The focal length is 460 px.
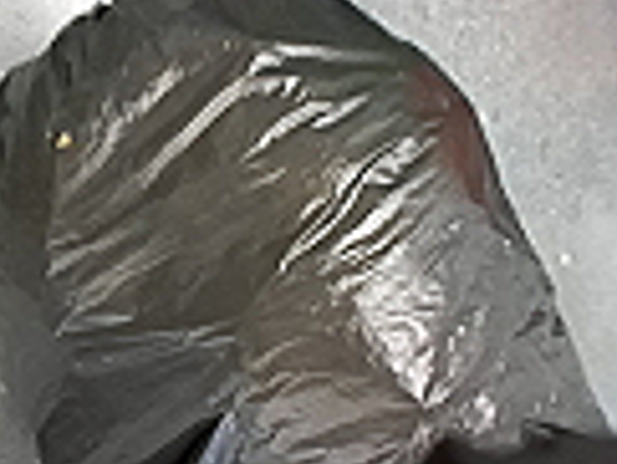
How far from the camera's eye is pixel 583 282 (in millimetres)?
762

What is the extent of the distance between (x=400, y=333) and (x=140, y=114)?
0.111 metres

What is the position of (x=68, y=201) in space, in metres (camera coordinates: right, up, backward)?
(-0.078, 0.010, -0.148)

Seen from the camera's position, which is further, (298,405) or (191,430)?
(298,405)

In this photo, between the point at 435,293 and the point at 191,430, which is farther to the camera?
the point at 435,293

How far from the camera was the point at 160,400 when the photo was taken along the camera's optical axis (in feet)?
0.446

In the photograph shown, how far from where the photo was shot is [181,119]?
151 millimetres

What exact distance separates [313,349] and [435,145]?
0.089 meters

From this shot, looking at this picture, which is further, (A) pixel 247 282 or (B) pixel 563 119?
(B) pixel 563 119

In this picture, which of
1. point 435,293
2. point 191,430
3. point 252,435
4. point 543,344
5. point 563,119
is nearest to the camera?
point 191,430

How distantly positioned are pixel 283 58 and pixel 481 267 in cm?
10.5

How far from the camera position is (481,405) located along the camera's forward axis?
15.0 cm

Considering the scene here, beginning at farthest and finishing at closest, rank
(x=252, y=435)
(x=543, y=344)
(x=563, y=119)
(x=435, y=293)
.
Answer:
(x=563, y=119) > (x=543, y=344) > (x=435, y=293) > (x=252, y=435)

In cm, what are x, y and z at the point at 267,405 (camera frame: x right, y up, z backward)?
(-1.2, -5.2, -13.9)

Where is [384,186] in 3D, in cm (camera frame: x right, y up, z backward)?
(2.6, 1.6, -15.9)

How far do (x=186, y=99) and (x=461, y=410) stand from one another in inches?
5.24

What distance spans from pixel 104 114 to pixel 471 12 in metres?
0.523

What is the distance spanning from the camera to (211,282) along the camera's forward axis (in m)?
0.145

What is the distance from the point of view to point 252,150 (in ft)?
0.499

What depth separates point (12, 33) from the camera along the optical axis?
0.269 metres

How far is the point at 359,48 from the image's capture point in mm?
179

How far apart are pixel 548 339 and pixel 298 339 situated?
11.2 centimetres

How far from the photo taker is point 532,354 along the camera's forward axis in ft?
0.592
